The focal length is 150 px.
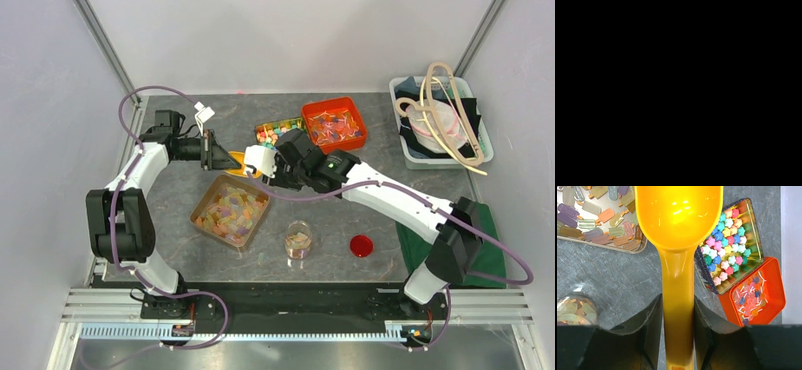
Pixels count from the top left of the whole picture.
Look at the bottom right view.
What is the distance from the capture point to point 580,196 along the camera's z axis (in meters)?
0.244

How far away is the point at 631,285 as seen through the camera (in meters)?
0.311

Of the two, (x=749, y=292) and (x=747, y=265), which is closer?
(x=747, y=265)

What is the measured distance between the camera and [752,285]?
17.90 inches

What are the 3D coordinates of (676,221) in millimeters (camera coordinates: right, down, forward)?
(-1, -39, 103)

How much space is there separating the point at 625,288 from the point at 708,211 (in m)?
0.252

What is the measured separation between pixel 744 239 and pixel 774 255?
0.170 meters

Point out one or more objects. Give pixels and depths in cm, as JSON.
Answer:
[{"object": "bowl", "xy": [678, 213], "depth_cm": 10.4}]

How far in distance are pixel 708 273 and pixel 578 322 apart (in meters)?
0.258

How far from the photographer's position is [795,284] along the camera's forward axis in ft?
1.672

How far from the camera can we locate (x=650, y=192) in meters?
0.104

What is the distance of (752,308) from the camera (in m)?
0.472

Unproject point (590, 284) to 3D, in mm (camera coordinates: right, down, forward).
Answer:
(-166, 12, 277)

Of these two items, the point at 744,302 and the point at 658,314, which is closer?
the point at 658,314

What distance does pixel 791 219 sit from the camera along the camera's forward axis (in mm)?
457

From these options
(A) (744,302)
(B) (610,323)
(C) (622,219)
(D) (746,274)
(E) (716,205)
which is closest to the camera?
(E) (716,205)

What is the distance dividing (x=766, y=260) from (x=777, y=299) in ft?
0.545

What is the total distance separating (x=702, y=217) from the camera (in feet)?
0.332
